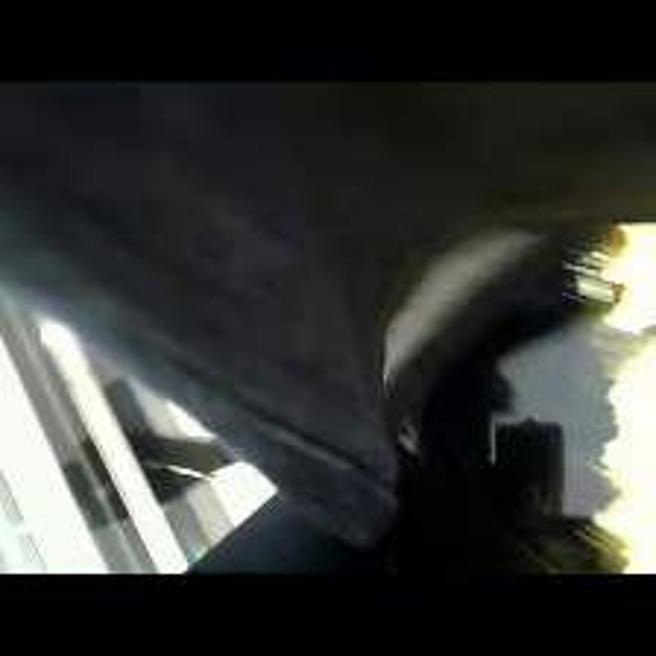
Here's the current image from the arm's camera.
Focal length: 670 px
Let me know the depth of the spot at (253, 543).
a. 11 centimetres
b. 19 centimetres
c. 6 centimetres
a
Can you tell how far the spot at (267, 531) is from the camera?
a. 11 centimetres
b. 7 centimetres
a
